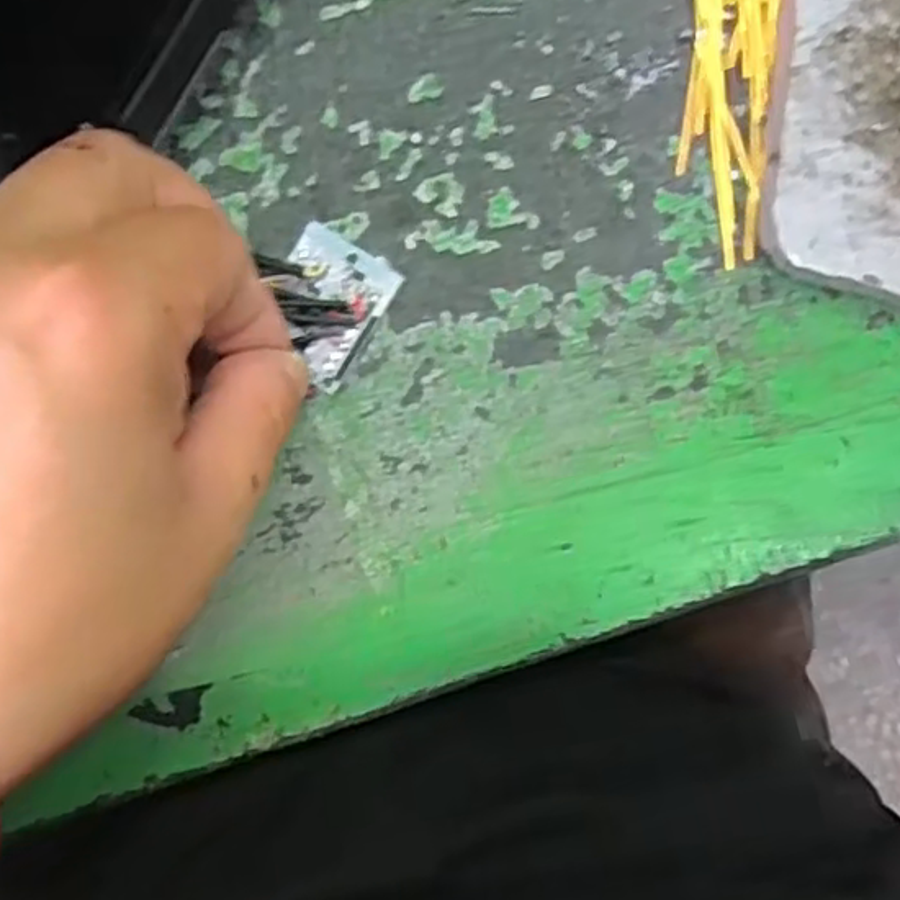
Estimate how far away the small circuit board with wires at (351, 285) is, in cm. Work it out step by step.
Edges: (392, 265), (312, 389)
Actual size ≈ 3.4 cm
Apparent size = √((392 − 312)² + (389 − 265)²) = 148 px
Focal length ≈ 960 px
Depth = focal length × actual size ÷ apparent size = 960 × 3.4 ÷ 148 = 22.1 cm
